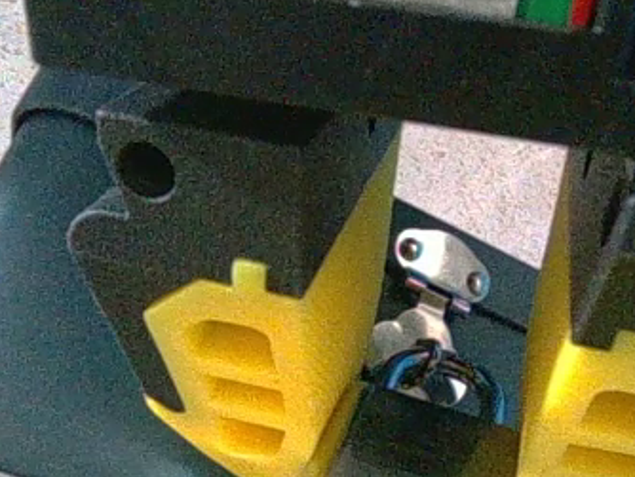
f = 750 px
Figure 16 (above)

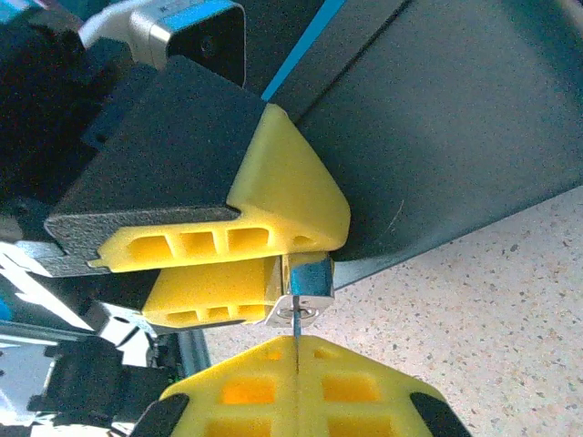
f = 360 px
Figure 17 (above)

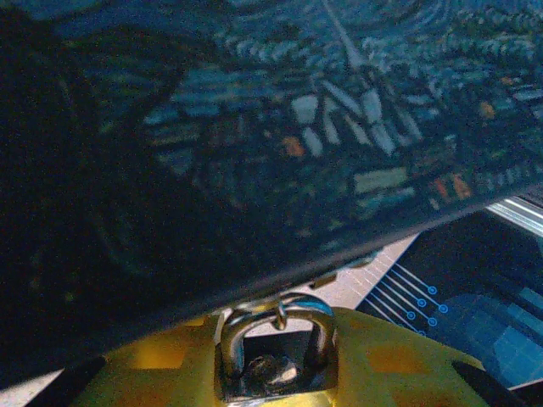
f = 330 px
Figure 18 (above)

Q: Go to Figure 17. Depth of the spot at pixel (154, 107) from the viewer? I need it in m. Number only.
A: 0.086
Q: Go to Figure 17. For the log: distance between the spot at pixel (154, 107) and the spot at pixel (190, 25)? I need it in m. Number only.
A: 0.061
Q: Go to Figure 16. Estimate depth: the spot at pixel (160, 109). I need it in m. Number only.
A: 0.068
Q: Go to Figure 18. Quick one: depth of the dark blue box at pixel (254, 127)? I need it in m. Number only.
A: 0.057
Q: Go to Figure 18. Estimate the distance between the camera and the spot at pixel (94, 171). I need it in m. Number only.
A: 0.050
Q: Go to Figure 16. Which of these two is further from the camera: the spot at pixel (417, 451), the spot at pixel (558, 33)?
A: spot at pixel (417, 451)
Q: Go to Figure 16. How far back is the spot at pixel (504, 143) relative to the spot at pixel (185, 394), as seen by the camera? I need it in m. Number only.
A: 0.416
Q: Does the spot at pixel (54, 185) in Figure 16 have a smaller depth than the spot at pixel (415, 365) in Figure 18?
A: Nope.
